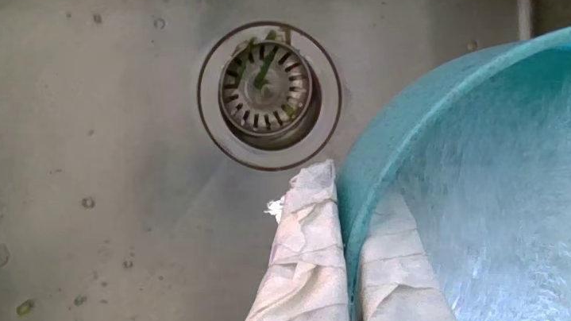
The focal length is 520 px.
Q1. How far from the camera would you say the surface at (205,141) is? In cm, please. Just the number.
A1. 39.8

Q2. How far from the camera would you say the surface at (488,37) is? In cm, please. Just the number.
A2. 45.7

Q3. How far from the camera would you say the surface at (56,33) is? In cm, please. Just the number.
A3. 37.0

